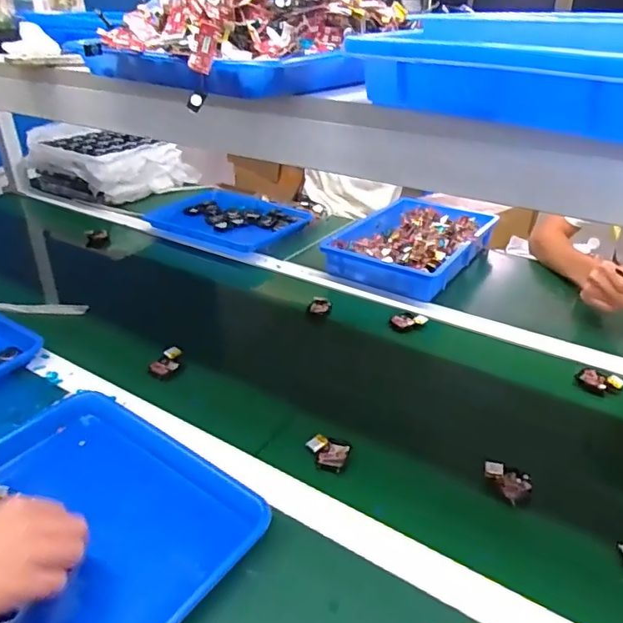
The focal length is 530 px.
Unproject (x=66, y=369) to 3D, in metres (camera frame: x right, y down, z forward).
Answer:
(-0.342, 0.078, 0.779)

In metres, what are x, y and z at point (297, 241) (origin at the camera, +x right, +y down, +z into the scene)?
(-0.030, -0.157, 1.164)

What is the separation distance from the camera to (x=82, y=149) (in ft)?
4.414

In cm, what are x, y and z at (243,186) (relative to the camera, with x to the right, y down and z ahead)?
(-30.4, -56.7, 237.0)

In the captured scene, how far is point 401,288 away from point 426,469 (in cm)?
38.2

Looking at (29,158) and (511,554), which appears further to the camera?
(29,158)

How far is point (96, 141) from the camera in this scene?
1397mm

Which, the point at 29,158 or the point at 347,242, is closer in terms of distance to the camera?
the point at 347,242

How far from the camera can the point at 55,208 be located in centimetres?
145.4

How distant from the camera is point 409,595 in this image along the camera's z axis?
54.4 cm

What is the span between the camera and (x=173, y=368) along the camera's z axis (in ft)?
2.552

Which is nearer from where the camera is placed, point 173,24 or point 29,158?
point 173,24

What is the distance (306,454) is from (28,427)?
0.328 m

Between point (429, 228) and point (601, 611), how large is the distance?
0.698 m

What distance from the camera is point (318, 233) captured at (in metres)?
1.185

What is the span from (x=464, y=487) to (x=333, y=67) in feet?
1.475

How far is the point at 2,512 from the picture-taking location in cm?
44.5

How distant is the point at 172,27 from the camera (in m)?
0.393

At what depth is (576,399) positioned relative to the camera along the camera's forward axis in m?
0.726

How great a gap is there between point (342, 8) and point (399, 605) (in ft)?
1.795

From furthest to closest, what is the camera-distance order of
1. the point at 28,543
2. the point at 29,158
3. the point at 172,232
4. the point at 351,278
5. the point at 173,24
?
the point at 29,158 → the point at 172,232 → the point at 351,278 → the point at 28,543 → the point at 173,24

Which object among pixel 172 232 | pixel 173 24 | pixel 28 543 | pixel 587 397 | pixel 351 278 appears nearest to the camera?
pixel 173 24

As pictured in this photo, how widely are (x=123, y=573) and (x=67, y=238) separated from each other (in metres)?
1.123
